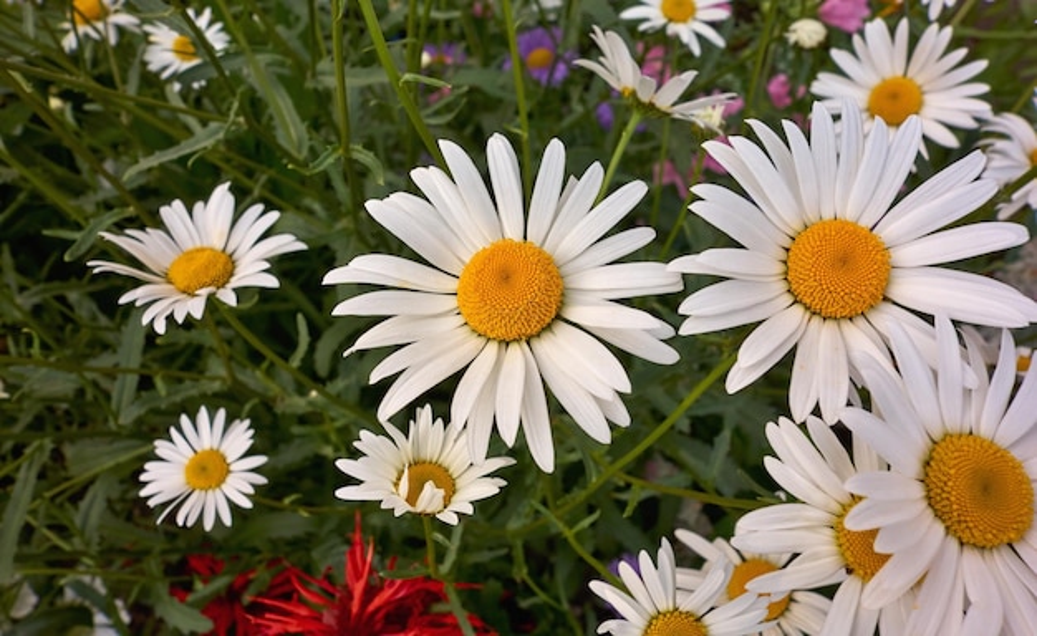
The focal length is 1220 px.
Input: The white daisy flower near [840, 254] — how wide is it in reality?
Output: I'd put it at 0.066 m.
Input: Quick check: the yellow pollen disc near [979, 491] wider than 0.01 m? Yes or no?
Output: Yes.
Input: Distance of the white daisy flower near [840, 254] from the lens?
Output: Close to 0.229 m.
